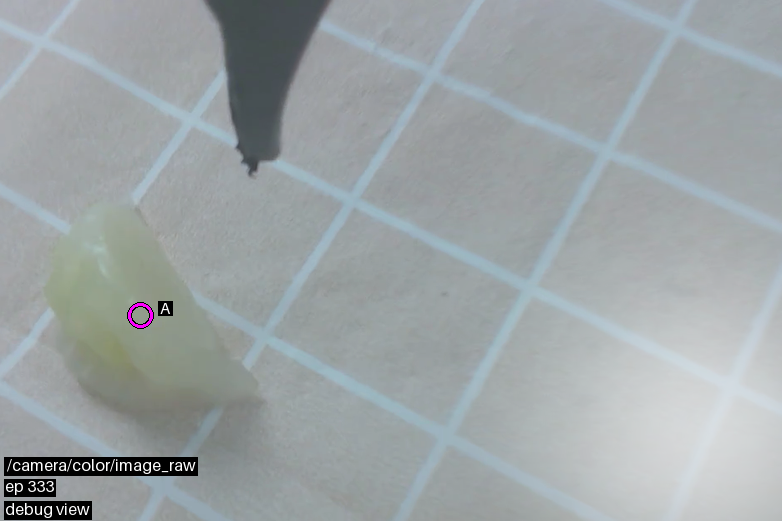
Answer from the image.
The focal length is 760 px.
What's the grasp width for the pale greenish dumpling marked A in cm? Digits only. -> 3.3
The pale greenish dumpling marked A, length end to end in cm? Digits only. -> 5.2
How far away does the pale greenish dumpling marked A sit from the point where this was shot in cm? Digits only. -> 18.0
